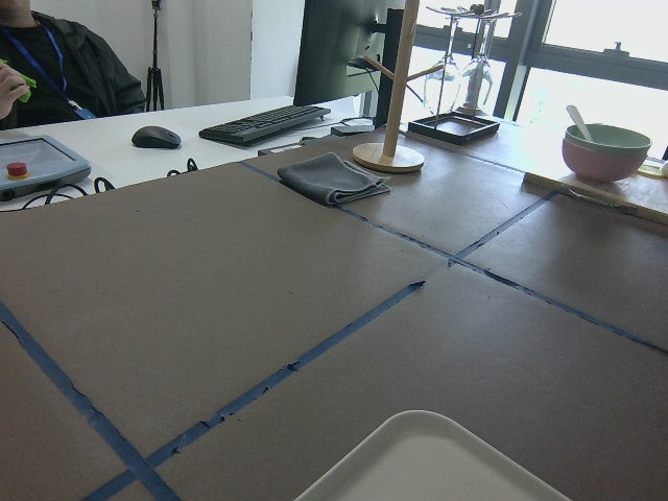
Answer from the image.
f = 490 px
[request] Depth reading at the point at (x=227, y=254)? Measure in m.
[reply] 0.52 metres
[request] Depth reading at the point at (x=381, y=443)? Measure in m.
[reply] 0.32 metres
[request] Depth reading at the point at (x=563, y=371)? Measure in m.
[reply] 0.40 metres
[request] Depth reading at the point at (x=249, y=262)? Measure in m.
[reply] 0.51 metres
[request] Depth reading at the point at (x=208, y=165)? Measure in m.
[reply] 0.99 metres
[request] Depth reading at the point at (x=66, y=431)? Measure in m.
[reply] 0.31 metres
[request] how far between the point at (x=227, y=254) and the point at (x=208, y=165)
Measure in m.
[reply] 0.52 metres
